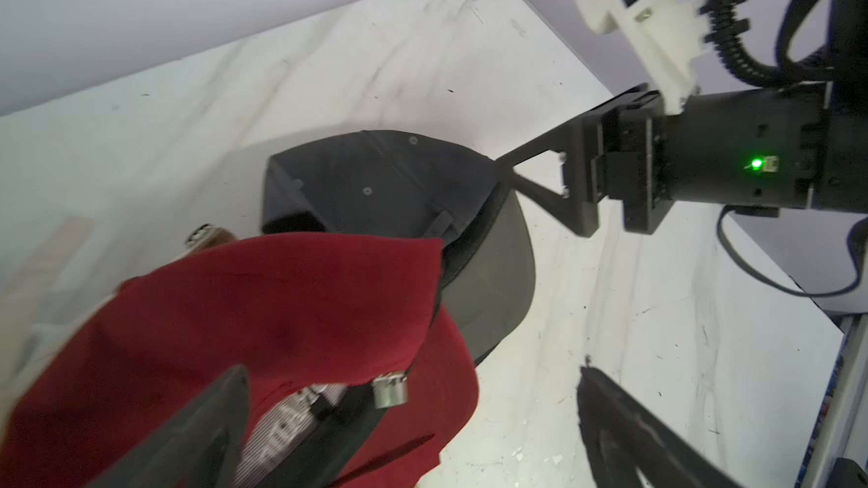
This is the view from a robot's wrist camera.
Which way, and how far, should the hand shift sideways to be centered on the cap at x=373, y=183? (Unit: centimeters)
left by 4.2 centimetres
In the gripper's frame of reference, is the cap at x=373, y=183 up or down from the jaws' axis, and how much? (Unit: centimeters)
down by 4.3 centimetres
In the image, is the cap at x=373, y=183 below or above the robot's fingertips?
above
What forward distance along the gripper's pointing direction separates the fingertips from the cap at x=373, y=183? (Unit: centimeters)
23.2 centimetres
